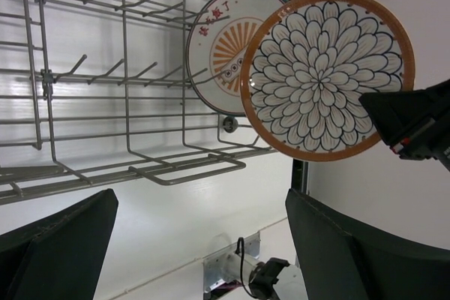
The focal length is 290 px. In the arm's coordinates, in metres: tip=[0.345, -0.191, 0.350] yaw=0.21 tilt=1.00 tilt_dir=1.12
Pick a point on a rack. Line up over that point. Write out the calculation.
Rack: at (12, 170)
Spot straight below the gripper: (40, 149)
Offset right in the image ≈ -0.024 m
Offset up in the image ≈ -0.029 m
Image right, in the arm's axes = (cos(yaw), sin(yaw)) = (cos(0.21), sin(0.21)) = (0.978, 0.208)
Image up, in the arm's axes = (-sin(yaw), cos(yaw)) = (-0.208, 0.978)
Move = offset right × image right + offset up × image up = -0.024 × (0.978, 0.208) + (-0.029) × (-0.208, 0.978) = (-0.017, -0.033) m
New position = tip + move = (0.345, -0.191) + (-0.017, -0.033) = (0.328, -0.224) m
Length of the move = √((-0.017)² + (-0.033)²) = 0.037 m
Lined up already (within 0.02 m)? 0.037 ≥ 0.02, so no
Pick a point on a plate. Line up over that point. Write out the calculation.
Plate: at (331, 48)
Spot straight below the gripper: (40, 149)
Offset right in the image ≈ 0.277 m
Offset up in the image ≈ 0.122 m
Image right, in the arm's axes = (cos(yaw), sin(yaw)) = (cos(0.21), sin(0.21)) = (0.978, 0.208)
Image up, in the arm's axes = (-sin(yaw), cos(yaw)) = (-0.208, 0.978)
Move = offset right × image right + offset up × image up = 0.277 × (0.978, 0.208) + 0.122 × (-0.208, 0.978) = (0.246, 0.177) m
New position = tip + move = (0.345, -0.191) + (0.246, 0.177) = (0.591, -0.014) m
Length of the move = √(0.246² + 0.177²) = 0.303 m
Lined up already (within 0.02 m)? 0.303 ≥ 0.02, so no
